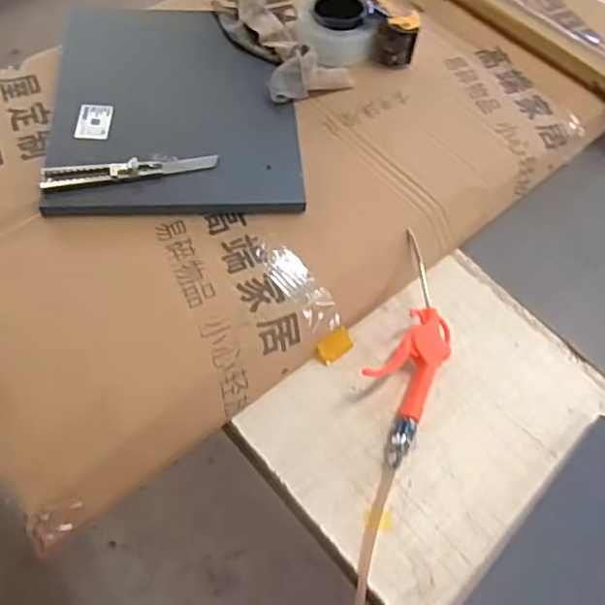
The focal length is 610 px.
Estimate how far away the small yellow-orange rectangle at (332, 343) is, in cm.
75.1
